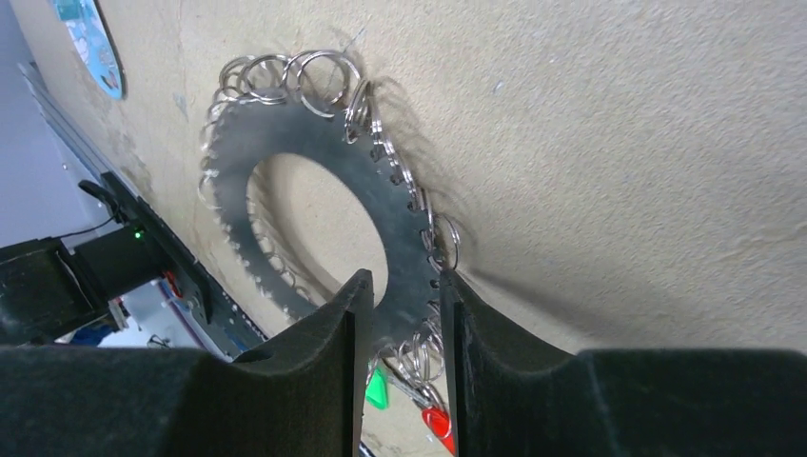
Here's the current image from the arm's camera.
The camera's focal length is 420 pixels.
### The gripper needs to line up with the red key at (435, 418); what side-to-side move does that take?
right by 0.6 inches

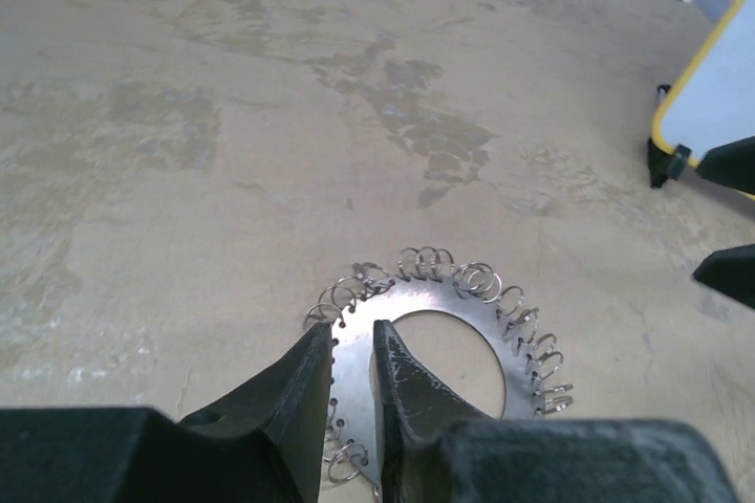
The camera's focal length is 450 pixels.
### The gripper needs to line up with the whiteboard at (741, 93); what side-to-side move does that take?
right by 12.6 inches

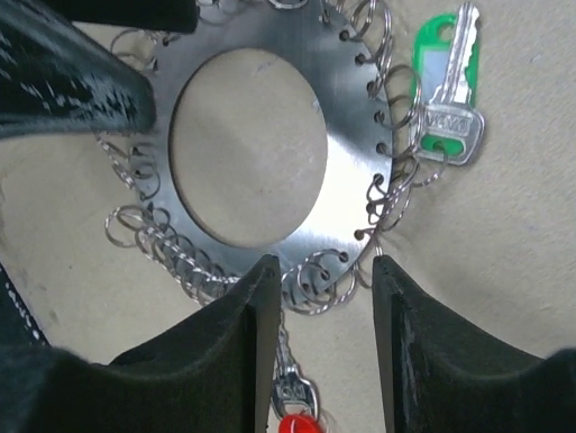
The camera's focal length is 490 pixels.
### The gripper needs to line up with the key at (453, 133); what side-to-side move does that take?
right by 1.7 inches

